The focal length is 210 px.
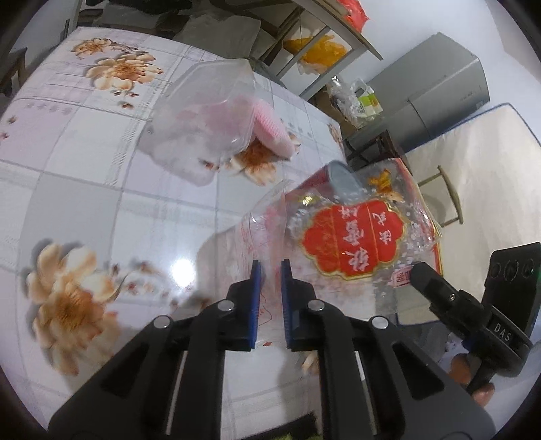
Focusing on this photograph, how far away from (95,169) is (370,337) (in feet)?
0.776

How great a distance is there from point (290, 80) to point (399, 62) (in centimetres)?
122.7

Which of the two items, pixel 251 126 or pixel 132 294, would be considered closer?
pixel 132 294

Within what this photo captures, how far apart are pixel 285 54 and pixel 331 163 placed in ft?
4.768

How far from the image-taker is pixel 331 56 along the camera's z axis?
3.983 feet

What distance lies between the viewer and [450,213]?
113.8 cm

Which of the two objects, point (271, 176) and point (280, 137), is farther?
point (271, 176)

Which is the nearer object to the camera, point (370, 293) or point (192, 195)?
point (370, 293)

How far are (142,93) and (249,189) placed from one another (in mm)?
199

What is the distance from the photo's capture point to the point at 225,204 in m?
0.219

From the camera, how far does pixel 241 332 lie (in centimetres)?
6.5

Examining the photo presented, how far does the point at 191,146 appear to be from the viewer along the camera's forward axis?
0.721ft

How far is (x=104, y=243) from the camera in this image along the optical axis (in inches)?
5.12

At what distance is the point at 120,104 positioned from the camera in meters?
0.176

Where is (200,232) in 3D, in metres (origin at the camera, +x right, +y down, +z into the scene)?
(-0.068, 0.016, 0.190)

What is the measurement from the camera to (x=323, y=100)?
131.7 cm

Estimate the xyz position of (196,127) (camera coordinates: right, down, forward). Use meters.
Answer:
(-0.072, -0.085, 0.178)
